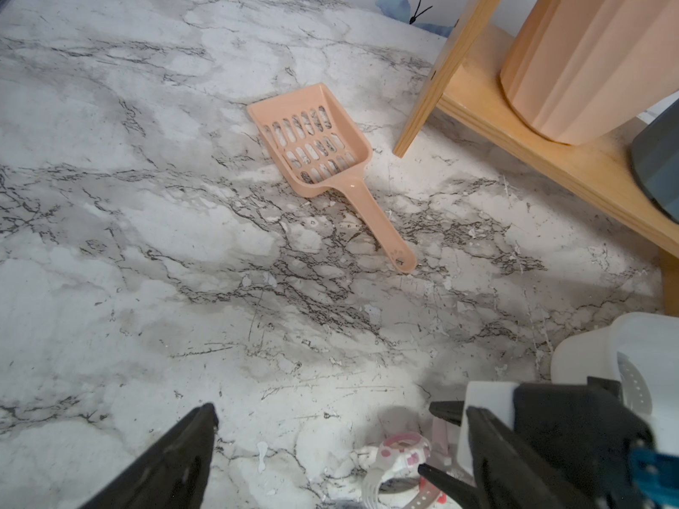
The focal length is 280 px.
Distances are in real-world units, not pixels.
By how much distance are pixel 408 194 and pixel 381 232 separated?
73 mm

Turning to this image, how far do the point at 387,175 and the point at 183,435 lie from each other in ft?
0.879

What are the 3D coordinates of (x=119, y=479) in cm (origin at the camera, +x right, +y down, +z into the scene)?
(-5.1, 4.8, 6.4)

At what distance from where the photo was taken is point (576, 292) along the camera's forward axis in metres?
0.302

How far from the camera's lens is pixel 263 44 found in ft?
1.059

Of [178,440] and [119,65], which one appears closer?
[178,440]

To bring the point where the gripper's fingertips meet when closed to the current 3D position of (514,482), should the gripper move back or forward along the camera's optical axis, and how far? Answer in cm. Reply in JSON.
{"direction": "back", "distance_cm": 2.5}

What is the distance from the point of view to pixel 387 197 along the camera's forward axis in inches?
11.32

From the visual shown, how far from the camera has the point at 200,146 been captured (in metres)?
0.257

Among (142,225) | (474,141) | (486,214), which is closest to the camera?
(142,225)

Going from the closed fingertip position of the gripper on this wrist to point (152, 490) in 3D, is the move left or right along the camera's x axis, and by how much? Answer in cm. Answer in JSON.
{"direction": "left", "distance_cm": 4.4}

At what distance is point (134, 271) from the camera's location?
8.14 inches

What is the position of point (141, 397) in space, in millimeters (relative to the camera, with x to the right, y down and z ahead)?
(-127, 86, 181)

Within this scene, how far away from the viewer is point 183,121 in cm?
26.2

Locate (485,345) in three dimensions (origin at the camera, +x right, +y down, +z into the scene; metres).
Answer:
(0.130, 0.076, 0.253)

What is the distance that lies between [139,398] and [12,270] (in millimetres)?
118

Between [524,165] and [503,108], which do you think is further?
[524,165]

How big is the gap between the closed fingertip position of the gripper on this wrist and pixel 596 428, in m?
0.103

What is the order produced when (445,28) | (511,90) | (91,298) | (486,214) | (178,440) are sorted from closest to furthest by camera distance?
(178,440) < (91,298) < (511,90) < (486,214) < (445,28)

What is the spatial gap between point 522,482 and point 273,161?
0.264 m

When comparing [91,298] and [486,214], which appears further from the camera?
[486,214]

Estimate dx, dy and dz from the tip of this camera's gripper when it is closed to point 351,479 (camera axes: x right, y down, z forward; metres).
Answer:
(0.008, 0.092, 0.098)

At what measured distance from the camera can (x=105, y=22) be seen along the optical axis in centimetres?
28.2

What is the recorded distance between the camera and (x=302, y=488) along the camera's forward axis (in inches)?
7.24

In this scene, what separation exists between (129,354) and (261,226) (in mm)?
124

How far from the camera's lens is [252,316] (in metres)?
0.215

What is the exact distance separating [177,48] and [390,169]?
0.245 meters
